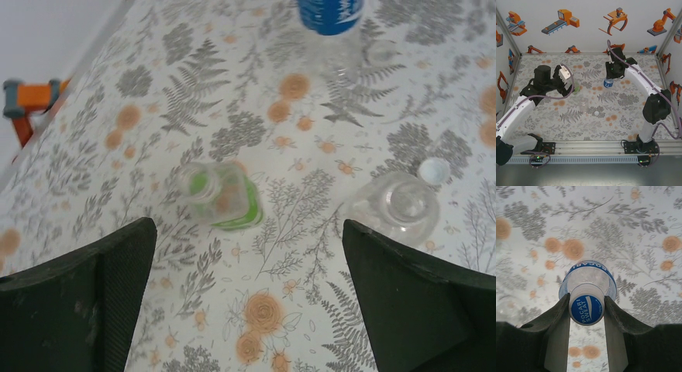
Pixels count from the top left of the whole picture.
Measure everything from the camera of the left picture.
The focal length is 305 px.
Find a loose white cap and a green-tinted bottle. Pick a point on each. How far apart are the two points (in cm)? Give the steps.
Loose white cap: pixel (434, 171), depth ≈ 33.7 cm
Green-tinted bottle: pixel (222, 194), depth ≈ 26.1 cm
Gap in the image plane ≈ 23.3 cm
Depth gap = 33.7 − 26.1 = 7.6 cm
Distance = √(gap in the image plane² + depth gap²) = √(23.3² + 7.6²) = 24.5 cm
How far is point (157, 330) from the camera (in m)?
0.38
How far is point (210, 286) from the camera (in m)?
0.38
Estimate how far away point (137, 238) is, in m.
0.13
